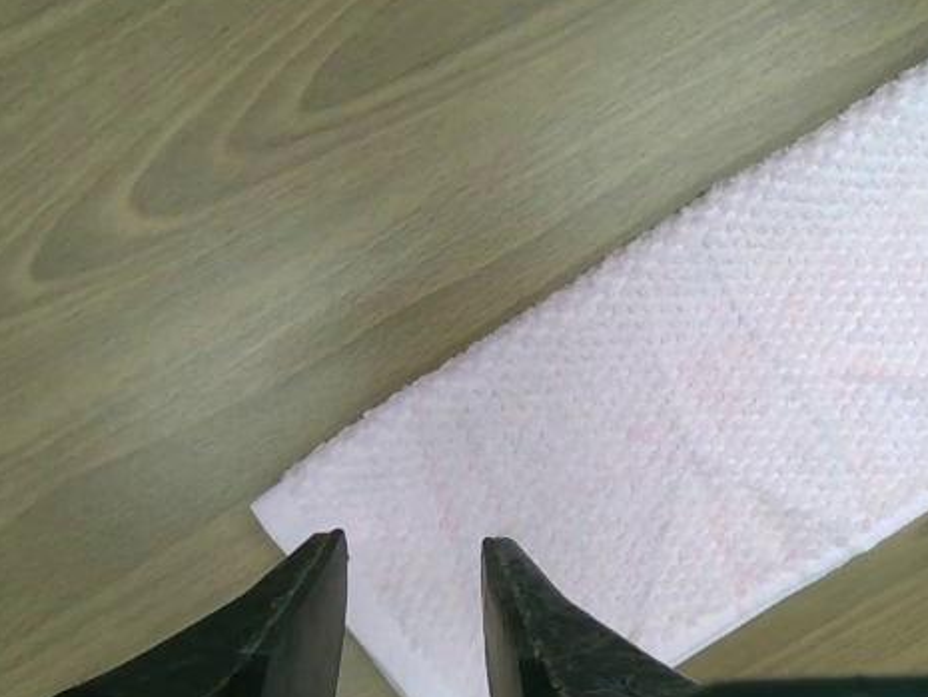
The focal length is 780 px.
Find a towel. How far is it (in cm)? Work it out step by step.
Location: (829, 344)
Edge pixels: (655, 229), (859, 551)
Span in the image = √((859 − 655)² + (551 − 229)²) = 381 px
Physical span ≈ 12.1 cm
Depth = focal length × physical span / span in the image = 780 × 12.1 / 381 = 24.8 cm
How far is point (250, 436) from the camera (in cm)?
23.8
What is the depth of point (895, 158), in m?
0.233
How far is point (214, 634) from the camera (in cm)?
9.6
